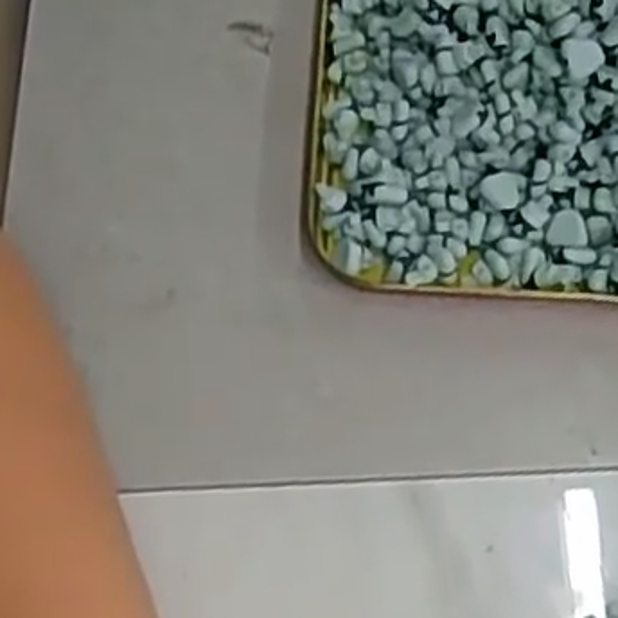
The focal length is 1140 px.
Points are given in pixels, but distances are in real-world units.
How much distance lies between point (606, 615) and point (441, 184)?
0.13 metres

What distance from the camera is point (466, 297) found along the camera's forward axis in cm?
33.3

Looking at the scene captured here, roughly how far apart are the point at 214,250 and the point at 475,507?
0.367 feet

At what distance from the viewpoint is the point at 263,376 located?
34.2 centimetres

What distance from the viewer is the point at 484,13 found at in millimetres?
344

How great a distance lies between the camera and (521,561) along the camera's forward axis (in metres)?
0.32

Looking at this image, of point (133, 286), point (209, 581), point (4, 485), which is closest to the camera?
point (4, 485)

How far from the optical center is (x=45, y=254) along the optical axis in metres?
0.36

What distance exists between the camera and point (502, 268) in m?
0.33

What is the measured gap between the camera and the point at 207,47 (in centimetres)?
38.9

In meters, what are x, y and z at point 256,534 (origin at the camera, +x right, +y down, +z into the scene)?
(-0.014, 0.061, 0.326)

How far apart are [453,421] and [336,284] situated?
2.12 inches

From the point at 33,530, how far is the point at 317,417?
0.322 ft

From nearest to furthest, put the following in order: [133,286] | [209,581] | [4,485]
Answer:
[4,485]
[209,581]
[133,286]

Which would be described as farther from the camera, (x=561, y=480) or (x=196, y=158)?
(x=196, y=158)

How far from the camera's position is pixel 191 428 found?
1.112ft

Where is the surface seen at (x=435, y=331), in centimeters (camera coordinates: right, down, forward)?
(3.8, 0.7, 33.9)

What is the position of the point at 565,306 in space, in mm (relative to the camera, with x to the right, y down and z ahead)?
(76, -1, 334)

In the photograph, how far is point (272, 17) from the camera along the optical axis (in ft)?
1.25

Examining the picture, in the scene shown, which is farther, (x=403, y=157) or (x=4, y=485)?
(x=403, y=157)

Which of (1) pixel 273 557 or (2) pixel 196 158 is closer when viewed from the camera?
(1) pixel 273 557

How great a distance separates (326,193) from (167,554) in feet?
0.36
